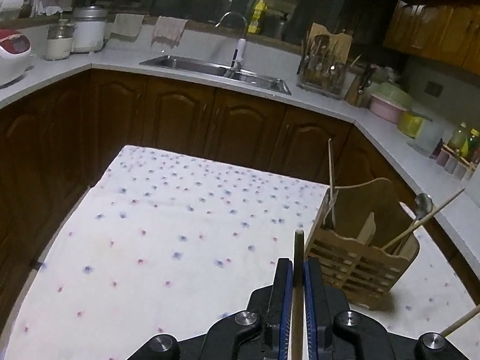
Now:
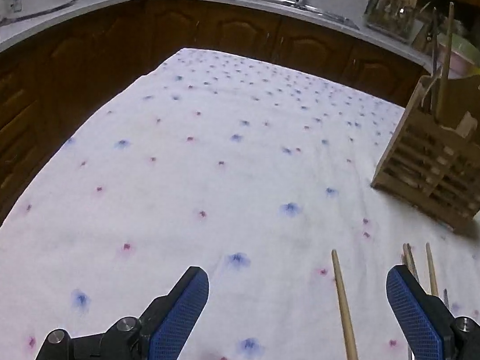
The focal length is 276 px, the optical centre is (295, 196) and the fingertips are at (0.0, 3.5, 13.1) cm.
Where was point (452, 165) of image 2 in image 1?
[357, 264]
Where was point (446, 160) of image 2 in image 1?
[351, 261]
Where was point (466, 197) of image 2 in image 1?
[374, 284]
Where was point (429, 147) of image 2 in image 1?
[334, 254]
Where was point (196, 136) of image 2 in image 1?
[145, 258]
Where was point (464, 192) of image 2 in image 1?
[371, 281]
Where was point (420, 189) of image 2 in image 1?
[333, 283]
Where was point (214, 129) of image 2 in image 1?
[158, 248]
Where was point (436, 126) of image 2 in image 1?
[338, 238]
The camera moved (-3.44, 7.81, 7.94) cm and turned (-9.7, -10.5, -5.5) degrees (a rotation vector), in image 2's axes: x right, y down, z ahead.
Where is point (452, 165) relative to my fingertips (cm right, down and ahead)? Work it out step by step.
Same point in image 1: (357, 264)
Lens distortion: too large to triangulate
Depth ≈ 27.6 cm
Right of the camera ≈ 18.0 cm
Down from the camera ≈ -3.5 cm
Offset = (right, down, depth) - fingertips = (18.0, -3.5, 27.6) - (0.0, 3.5, 13.1) = (18.0, -7.0, 14.5) cm
Between the fingers? no
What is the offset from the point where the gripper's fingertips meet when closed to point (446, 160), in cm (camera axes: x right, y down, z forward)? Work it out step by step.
Same point in image 1: (351, 261)
Lens distortion: too large to triangulate
Depth ≈ 27.4 cm
Right of the camera ≈ 17.0 cm
Down from the camera ≈ -4.0 cm
Offset = (right, down, depth) - fingertips = (17.0, -4.0, 27.4) - (0.0, 3.5, 13.1) = (17.0, -7.5, 14.3) cm
Between the fingers? no
